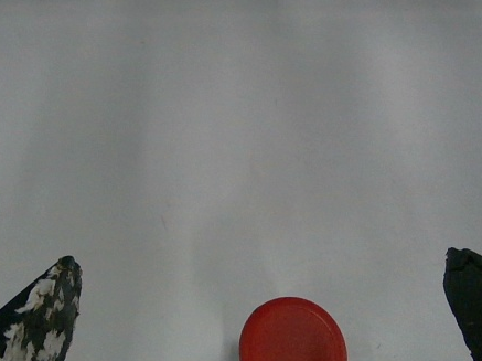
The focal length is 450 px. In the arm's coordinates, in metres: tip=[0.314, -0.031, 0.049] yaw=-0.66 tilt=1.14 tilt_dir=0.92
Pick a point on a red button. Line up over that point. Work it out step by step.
Red button: at (292, 353)
Going straight down, the gripper lands at: (259, 344)
Error right in the picture ≈ 0.012 m
Error up in the picture ≈ -0.003 m
Picture right, in the arm's axes = (cos(yaw), sin(yaw)) = (cos(-0.66), sin(-0.66)) = (0.790, -0.613)
Picture up, in the arm's axes = (-sin(yaw), cos(yaw)) = (0.613, 0.790)
Move = error right × picture right + error up × picture up = 0.012 × (0.790, -0.613) + (-0.003) × (0.613, 0.790) = (0.008, -0.010) m
Goal = tip + move = (0.314, -0.031) + (0.008, -0.010) = (0.322, -0.041) m
Length of the move = √(0.008² + (-0.010)²) = 0.013 m
Lined up already (within 0.02 m)? 0.013 < 0.02, so yes
